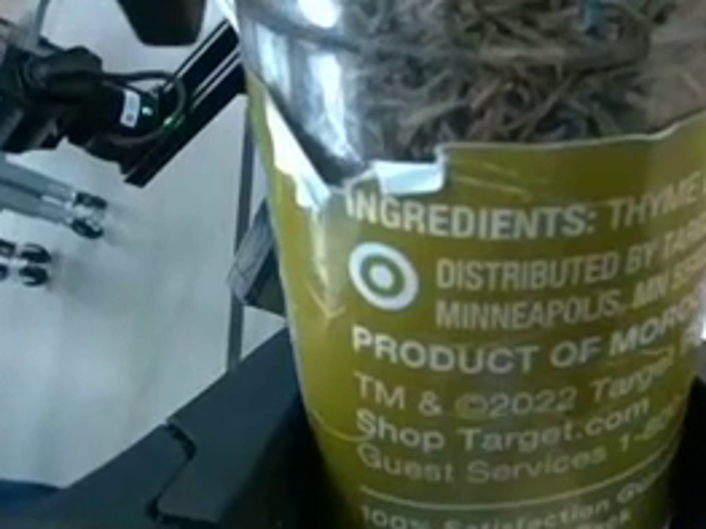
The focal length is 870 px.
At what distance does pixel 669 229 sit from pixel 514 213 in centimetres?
1.3

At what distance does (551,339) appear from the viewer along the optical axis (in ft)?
0.217

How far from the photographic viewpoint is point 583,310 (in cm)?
6.5

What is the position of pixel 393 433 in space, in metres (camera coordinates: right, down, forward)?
(0.004, 0.014, 0.074)

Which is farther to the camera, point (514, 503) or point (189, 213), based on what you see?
point (189, 213)

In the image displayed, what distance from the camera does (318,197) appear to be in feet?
0.216

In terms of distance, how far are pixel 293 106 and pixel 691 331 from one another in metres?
0.039

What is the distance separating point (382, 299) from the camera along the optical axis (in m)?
0.067

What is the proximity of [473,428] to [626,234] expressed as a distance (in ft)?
0.066

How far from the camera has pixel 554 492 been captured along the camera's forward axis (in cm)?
7.5

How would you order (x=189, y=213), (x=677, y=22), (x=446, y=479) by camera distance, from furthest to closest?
(x=189, y=213)
(x=446, y=479)
(x=677, y=22)

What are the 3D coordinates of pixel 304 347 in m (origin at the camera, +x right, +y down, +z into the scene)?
(-0.004, 0.007, 0.078)

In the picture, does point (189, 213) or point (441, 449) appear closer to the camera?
point (441, 449)

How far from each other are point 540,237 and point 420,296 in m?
0.010

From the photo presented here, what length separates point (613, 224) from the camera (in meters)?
0.061

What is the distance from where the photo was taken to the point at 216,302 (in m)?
2.530

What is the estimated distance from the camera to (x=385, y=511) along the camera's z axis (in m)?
0.079

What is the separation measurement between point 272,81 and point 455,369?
0.085 ft

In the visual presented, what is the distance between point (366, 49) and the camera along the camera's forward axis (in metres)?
0.056

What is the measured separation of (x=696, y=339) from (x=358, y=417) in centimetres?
3.1

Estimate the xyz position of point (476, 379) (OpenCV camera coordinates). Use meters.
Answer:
(0.010, 0.009, 0.068)

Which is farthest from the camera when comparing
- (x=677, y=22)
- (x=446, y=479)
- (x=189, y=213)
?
(x=189, y=213)
